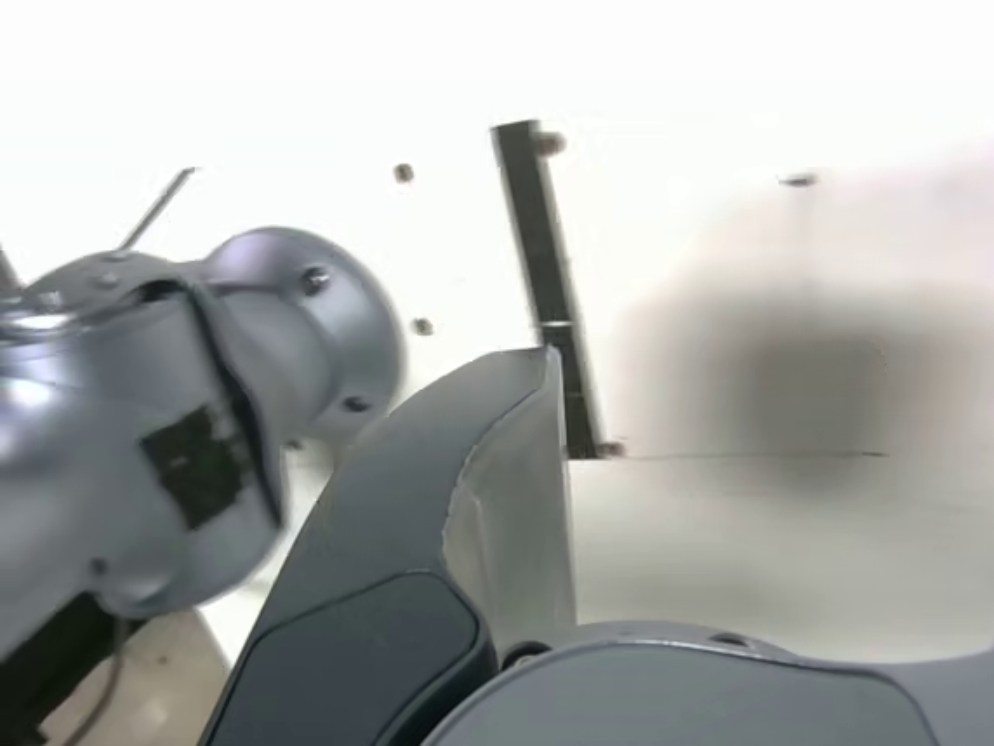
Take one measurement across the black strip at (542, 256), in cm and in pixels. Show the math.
True size ~ 14.7 cm
Edges: (514, 124), (586, 457)
Size in pixels = sqrt((586 - 514)**2 + (457 - 124)**2) = 341 px
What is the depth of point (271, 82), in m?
0.269
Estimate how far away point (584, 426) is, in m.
0.313
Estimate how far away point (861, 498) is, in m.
0.296
